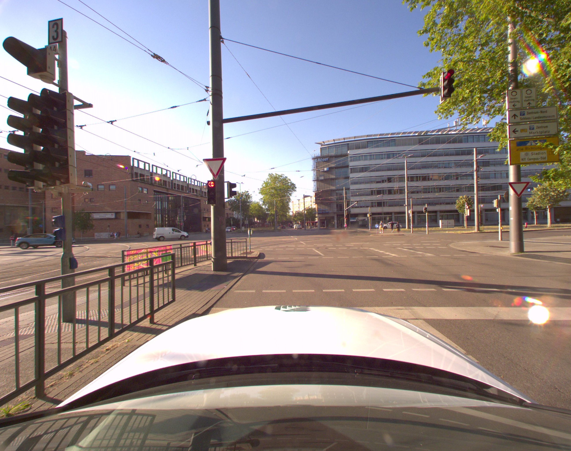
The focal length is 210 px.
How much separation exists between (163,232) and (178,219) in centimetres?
3494

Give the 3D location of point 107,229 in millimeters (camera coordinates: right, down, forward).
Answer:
(-44682, 1364, 52347)

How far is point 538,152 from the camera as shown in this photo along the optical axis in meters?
9.95

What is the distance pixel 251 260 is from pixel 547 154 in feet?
47.4

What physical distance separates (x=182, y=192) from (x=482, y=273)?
82879 millimetres

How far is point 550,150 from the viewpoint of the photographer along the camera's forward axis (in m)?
9.90

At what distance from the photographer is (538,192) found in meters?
26.8

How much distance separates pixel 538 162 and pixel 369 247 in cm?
875

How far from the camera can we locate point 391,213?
59.5 meters

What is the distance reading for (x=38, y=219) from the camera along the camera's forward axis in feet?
150

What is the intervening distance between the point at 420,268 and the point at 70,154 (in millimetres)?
9182

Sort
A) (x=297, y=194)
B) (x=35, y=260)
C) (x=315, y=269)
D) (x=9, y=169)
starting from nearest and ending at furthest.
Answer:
(x=315, y=269)
(x=35, y=260)
(x=297, y=194)
(x=9, y=169)

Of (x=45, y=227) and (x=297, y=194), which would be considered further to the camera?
(x=45, y=227)

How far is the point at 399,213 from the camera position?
195 ft

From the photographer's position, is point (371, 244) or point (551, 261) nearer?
point (551, 261)

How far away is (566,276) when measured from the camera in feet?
19.9

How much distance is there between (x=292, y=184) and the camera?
73224mm

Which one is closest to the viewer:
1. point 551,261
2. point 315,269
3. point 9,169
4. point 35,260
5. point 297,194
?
point 315,269

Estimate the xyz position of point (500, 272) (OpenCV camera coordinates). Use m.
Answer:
(6.54, 1.48, 6.61)

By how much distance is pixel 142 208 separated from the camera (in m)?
57.1

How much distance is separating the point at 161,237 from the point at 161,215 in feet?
151

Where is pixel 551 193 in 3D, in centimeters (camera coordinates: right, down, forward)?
(3171, -369, 2586)

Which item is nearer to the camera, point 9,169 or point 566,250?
point 566,250
